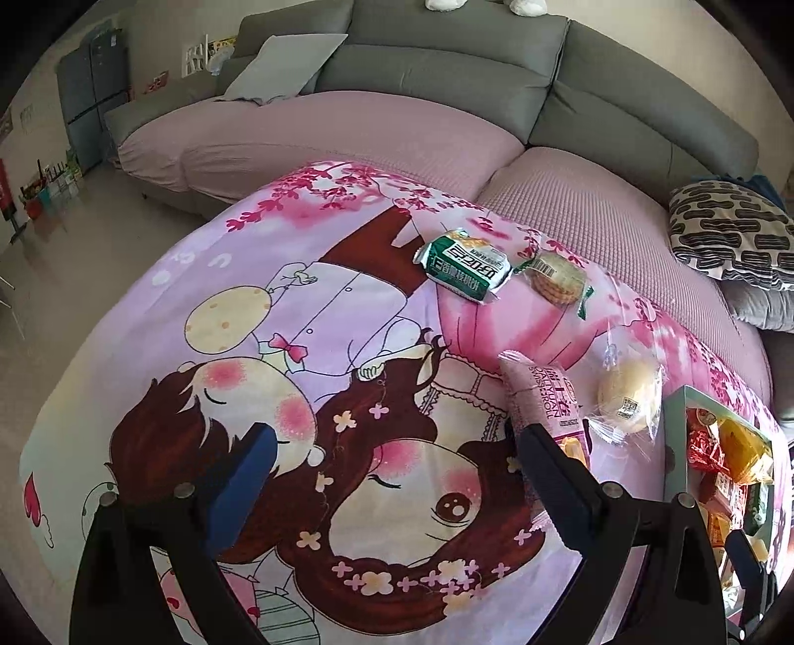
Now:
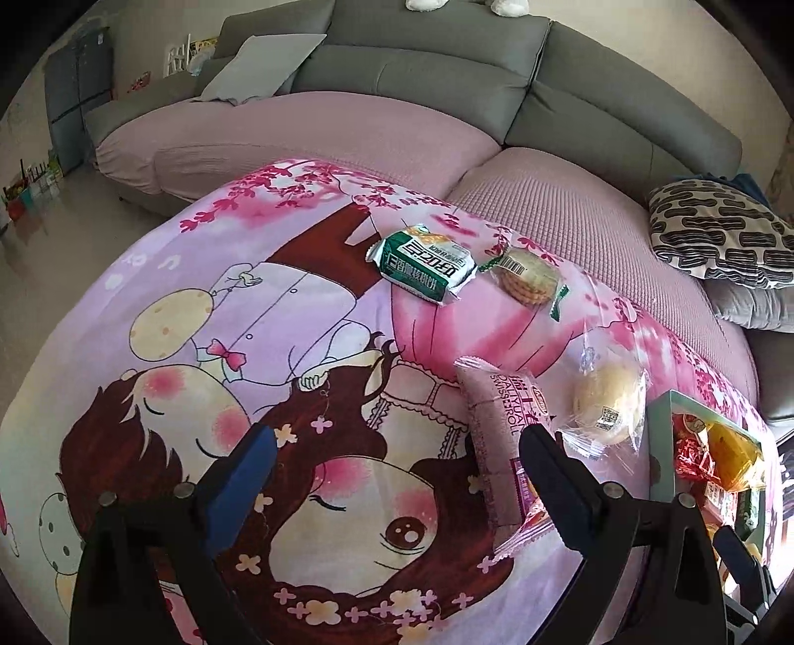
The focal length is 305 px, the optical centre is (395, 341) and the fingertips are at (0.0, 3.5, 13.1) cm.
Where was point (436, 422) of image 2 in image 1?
[480, 408]
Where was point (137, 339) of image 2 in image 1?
[193, 333]
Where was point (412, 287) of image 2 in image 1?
[455, 287]
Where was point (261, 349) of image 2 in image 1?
[321, 342]
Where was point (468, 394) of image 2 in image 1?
[510, 383]
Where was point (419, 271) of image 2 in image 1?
[462, 273]
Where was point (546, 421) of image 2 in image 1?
[574, 409]
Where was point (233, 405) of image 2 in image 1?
[296, 394]
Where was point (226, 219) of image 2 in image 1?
[272, 219]
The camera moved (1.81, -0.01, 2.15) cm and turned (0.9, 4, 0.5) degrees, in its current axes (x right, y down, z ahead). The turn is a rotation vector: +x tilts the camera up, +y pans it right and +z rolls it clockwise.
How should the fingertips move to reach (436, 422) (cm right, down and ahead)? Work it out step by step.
Match in image 1: (480, 408)
Lens distortion: too large to triangulate
Depth ~ 17.3 cm
Right of the camera = (x - centre x) * depth / focal length = (436 - 395) * 17.3 / 305 = 2.3 cm
Down from the camera = (y - centre y) * depth / focal length = (422 - 341) * 17.3 / 305 = 4.6 cm
From the fingertips = (right, down, depth) - fingertips = (2.3, 4.6, 17.3) - (0.0, 3.5, 13.1) = (2.3, 1.1, 4.2) cm
Between the fingers? no
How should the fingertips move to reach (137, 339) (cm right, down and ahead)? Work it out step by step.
Match in image 1: (193, 333)
Lens distortion: too large to triangulate
Depth ~ 15.4 cm
Right of the camera ~ -17.8 cm
Down from the camera ~ -0.1 cm
From the fingertips = (right, down, depth) - fingertips = (-17.8, -0.1, 15.4) - (0.0, 3.5, 13.1) = (-17.8, -3.6, 2.3) cm
Between the fingers? no
